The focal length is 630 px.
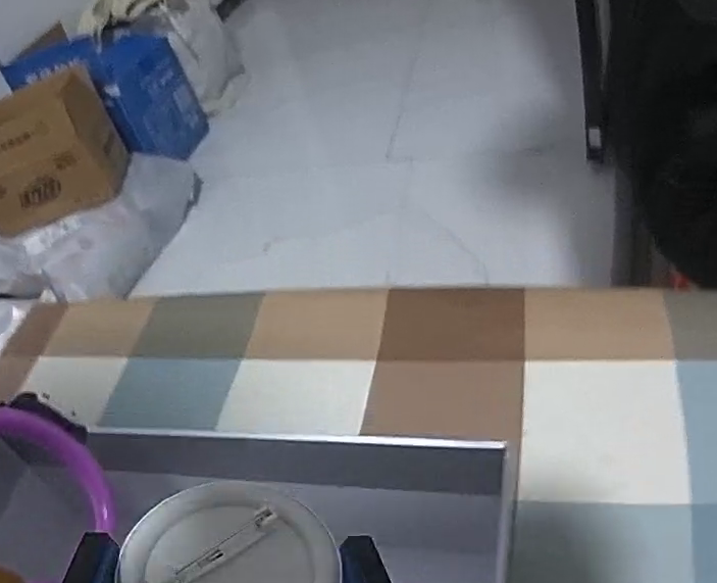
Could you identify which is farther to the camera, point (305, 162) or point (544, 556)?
point (305, 162)

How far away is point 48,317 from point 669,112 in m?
0.420

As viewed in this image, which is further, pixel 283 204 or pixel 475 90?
pixel 475 90

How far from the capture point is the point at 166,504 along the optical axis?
0.112m

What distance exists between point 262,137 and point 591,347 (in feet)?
4.005

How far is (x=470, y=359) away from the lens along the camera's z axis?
25.6cm

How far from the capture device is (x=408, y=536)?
190mm

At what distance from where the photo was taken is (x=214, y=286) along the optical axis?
1021mm

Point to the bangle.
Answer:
(51, 478)

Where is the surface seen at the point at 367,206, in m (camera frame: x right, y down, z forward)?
(0.018, -0.147, 1.093)

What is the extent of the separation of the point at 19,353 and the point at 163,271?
0.775 m

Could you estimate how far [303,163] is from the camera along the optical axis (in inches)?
49.04

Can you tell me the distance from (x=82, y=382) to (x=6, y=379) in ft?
0.188

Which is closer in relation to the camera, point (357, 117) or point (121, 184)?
point (121, 184)

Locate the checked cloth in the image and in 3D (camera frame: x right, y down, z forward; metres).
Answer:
(673, 437), at (0.118, 0.048, 0.206)

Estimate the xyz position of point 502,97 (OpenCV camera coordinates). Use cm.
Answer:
(31.6, -41.4, 127.9)

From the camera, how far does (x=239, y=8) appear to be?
224.9 centimetres

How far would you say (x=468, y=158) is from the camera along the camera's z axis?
1.138 metres

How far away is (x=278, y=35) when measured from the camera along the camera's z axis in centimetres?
187.0

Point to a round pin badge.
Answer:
[226, 580]
